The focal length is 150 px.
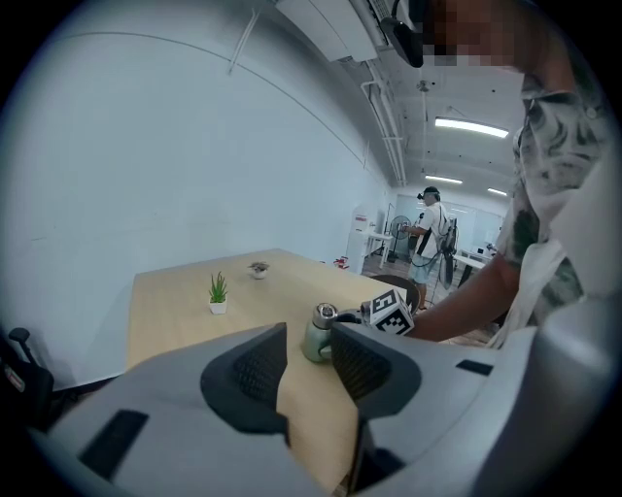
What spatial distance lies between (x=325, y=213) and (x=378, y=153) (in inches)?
114.39

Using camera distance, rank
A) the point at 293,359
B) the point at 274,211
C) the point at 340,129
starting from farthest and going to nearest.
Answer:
the point at 340,129 → the point at 274,211 → the point at 293,359

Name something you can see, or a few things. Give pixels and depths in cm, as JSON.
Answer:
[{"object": "cup", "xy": [319, 336], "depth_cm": 28.0}, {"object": "small potted plant", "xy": [218, 290], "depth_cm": 40.1}]

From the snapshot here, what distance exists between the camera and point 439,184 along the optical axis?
431.7 centimetres

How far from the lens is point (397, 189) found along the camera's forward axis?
205.70 inches

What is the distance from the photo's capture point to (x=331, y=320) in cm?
27.9

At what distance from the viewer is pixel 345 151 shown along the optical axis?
1.967 m

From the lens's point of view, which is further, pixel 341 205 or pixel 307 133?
pixel 341 205

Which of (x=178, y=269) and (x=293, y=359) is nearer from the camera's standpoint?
(x=293, y=359)

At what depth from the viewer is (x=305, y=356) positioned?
0.308 meters

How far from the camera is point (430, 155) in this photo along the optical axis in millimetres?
3809

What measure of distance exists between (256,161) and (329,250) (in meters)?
1.608

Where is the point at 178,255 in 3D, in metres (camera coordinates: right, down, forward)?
(-0.763, 0.040, 0.689)

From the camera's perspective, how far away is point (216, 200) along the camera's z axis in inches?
32.21

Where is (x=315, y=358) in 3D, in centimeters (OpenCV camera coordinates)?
(1.4, 25.2, 29.1)

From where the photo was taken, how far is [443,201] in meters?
4.358

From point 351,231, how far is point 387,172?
3.296m

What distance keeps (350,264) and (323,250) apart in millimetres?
1054
